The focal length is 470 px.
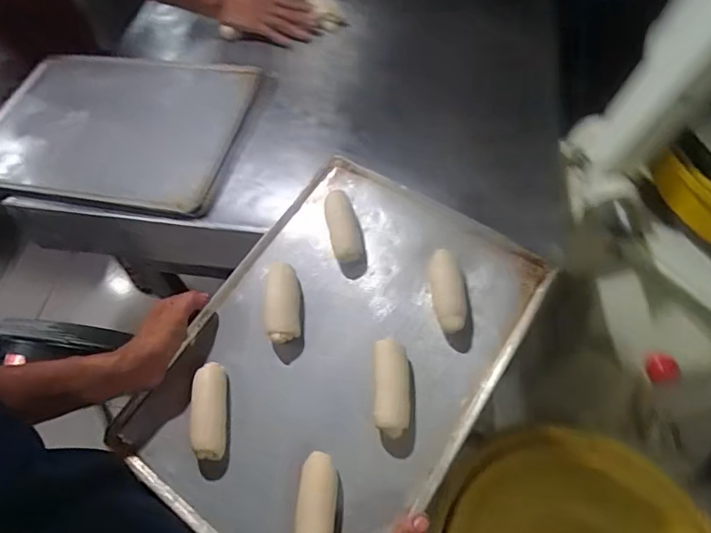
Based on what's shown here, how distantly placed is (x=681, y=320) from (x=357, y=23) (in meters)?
0.787

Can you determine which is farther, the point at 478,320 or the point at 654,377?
the point at 654,377

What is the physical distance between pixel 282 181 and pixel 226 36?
38.4cm

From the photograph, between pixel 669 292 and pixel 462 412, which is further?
pixel 669 292

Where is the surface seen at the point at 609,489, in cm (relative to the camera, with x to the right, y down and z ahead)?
(37.7, 33.2, 69.4)

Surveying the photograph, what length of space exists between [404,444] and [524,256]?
0.250 m

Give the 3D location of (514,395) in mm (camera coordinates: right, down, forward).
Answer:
(352, 285, 1033)

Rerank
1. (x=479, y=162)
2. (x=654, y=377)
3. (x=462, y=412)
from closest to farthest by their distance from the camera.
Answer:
(x=462, y=412) → (x=654, y=377) → (x=479, y=162)

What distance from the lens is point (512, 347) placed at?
51.1 cm

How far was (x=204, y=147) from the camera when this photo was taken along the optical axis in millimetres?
750

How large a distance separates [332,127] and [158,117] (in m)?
0.280

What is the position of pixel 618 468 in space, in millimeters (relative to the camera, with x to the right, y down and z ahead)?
(392, 302, 697)

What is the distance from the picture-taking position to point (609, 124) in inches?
25.06

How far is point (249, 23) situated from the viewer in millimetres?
855

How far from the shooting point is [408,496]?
45.9 centimetres

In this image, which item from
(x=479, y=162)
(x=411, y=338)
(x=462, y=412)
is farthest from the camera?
(x=479, y=162)

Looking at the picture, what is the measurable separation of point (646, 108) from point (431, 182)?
293mm

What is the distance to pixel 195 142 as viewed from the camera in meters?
0.749

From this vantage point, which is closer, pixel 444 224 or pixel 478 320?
pixel 478 320

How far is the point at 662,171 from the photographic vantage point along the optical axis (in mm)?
600

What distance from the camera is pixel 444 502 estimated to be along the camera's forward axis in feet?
2.571

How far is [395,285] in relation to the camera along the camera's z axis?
0.557m

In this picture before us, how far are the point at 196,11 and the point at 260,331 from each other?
2.135 ft
